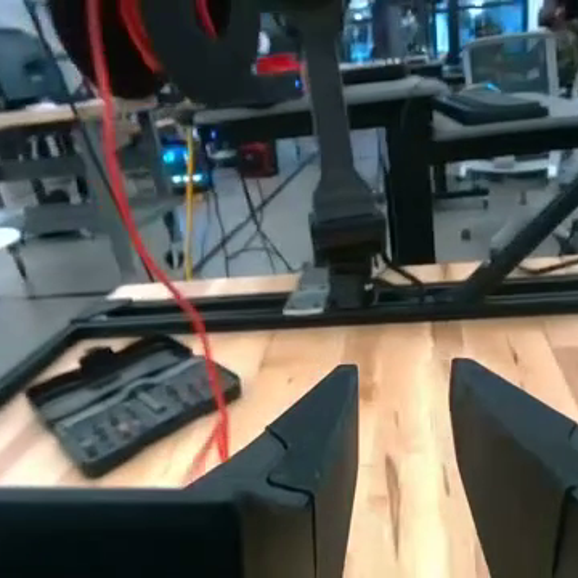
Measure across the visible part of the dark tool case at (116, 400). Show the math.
Physical size: about 15.5 cm
Edges: (57, 436), (195, 355)
Apparent size = sqrt((195 - 57)^2 + (436 - 355)^2) = 160 px
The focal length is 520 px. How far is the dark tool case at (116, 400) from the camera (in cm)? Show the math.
Distance = focal length * physical size / apparent size = 520 * 15.5 / 160 = 50.4 cm
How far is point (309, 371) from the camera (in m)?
0.553
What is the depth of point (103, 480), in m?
0.431
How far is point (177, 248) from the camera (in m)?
3.178
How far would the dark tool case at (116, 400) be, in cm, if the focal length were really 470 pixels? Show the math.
Distance = focal length * physical size / apparent size = 470 * 15.5 / 160 = 45.5 cm
